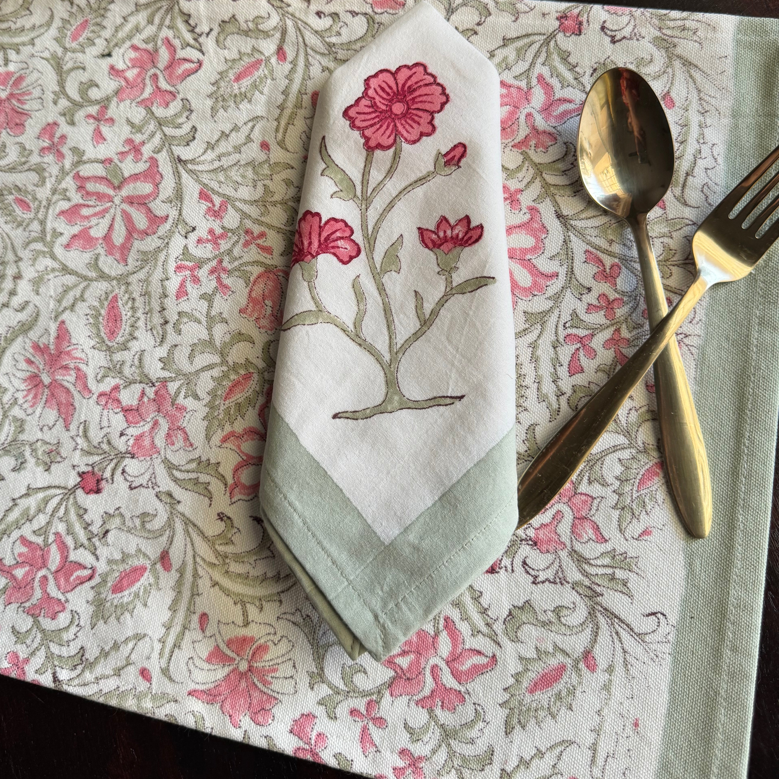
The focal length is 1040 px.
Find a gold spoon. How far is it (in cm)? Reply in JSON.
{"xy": [630, 196], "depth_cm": 40.5}
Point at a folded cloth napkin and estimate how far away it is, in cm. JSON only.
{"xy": [394, 339], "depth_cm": 38.0}
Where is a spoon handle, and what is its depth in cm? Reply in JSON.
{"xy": [675, 404], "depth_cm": 37.6}
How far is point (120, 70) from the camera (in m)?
0.463
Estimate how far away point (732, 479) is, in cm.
36.8
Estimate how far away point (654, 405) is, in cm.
38.0
